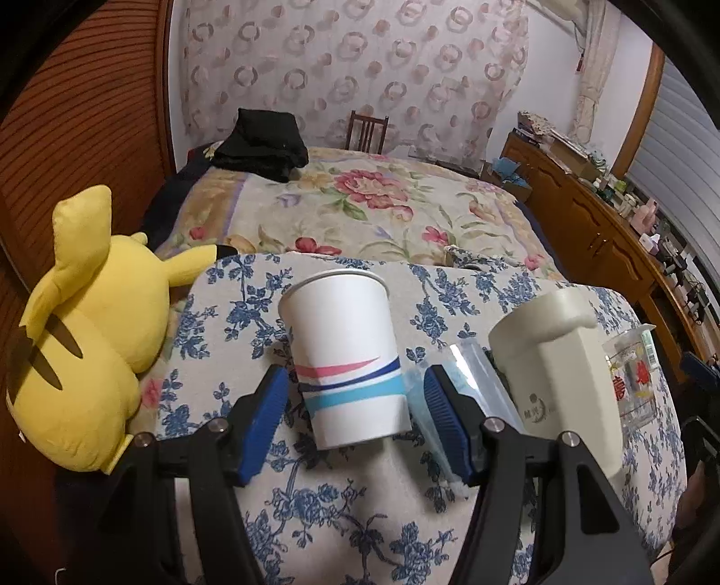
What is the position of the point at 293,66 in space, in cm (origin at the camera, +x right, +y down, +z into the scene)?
(-39.1, -141.3, 120.2)

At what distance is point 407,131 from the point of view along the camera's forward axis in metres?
1.634

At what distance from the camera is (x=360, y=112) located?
150.9cm

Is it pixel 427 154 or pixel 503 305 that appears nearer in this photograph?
pixel 503 305

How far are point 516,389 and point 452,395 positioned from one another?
0.095 meters

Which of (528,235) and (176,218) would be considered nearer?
(176,218)

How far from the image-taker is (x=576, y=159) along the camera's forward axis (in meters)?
1.108

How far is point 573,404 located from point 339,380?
0.136 metres

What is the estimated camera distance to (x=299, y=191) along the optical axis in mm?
821

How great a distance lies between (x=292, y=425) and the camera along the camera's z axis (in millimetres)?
149

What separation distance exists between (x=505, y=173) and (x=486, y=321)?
1814 millimetres

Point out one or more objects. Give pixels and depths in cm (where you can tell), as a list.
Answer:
- yellow plush toy (86, 342)
- blue-flowered cloth (351, 531): 11.2 cm
- white paper cup (347, 356): 12.4 cm
- flowered bed (369, 207): 83.1 cm

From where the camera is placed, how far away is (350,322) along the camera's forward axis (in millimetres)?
133

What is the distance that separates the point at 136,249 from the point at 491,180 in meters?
1.926

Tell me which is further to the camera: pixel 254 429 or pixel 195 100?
pixel 195 100

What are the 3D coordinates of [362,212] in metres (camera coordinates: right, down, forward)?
(0.013, -0.261, 0.807)

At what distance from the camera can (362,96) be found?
56.02 inches

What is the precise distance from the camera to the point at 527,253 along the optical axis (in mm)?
855
